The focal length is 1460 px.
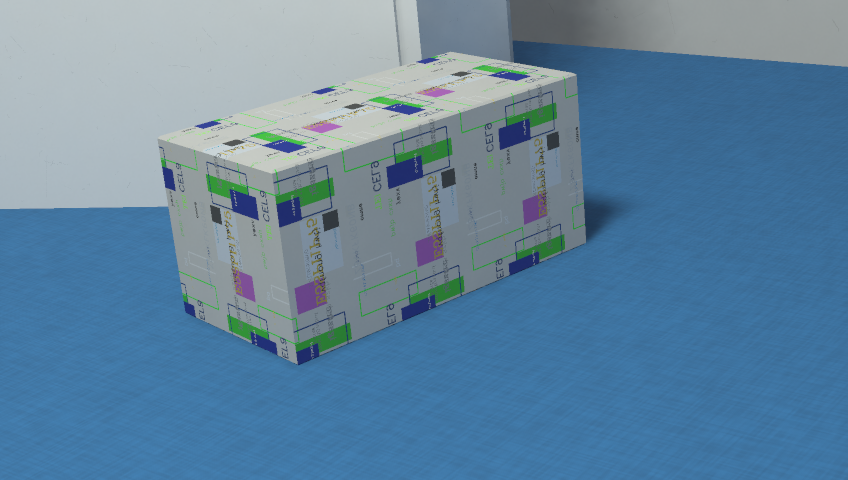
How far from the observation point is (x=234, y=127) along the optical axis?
49.8 centimetres

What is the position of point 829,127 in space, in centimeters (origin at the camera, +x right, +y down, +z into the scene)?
(18.2, -5.1, 65.7)

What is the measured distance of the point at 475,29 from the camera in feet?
2.293

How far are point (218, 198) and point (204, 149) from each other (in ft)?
0.054

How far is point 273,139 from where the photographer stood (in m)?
0.480

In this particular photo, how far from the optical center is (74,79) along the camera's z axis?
0.625 metres

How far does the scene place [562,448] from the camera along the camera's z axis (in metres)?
0.404

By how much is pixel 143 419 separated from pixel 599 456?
5.55 inches

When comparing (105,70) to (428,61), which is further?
(105,70)

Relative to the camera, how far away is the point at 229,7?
598 millimetres

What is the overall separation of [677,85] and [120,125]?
11.31 inches

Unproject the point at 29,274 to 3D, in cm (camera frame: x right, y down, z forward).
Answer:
(-15.5, 1.4, 57.4)

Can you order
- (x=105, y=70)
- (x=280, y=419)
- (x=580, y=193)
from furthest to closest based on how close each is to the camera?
1. (x=105, y=70)
2. (x=580, y=193)
3. (x=280, y=419)

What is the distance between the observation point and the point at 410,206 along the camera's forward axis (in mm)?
487

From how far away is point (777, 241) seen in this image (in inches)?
21.01

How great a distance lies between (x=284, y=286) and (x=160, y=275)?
4.44 inches

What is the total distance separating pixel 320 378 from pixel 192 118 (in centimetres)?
19.7

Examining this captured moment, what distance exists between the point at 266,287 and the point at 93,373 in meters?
0.065

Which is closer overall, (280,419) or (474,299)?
(280,419)

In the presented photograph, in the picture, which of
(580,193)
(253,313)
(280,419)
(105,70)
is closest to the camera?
(280,419)

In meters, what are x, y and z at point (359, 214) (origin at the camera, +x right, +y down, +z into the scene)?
(-0.021, -0.008, 0.473)

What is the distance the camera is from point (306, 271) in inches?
18.27
